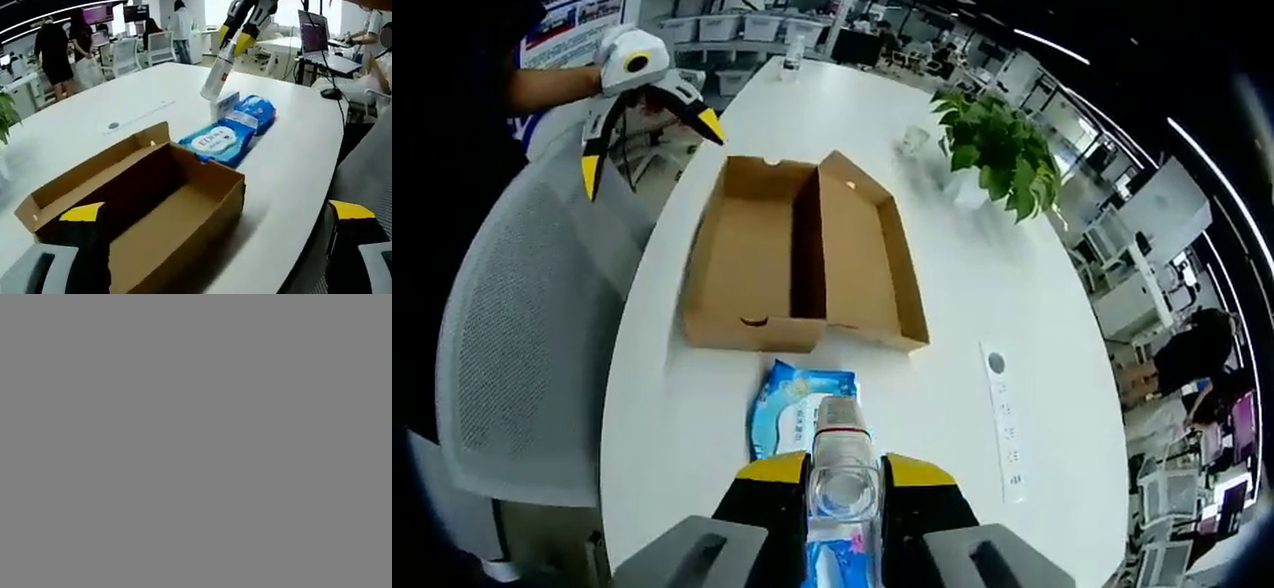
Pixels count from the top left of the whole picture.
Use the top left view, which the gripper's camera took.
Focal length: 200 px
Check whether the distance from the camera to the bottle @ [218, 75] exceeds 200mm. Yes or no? Yes
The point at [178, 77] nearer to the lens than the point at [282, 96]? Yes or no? No
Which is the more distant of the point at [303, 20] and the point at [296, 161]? point at [303, 20]
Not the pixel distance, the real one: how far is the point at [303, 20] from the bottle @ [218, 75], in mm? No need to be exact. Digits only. 763
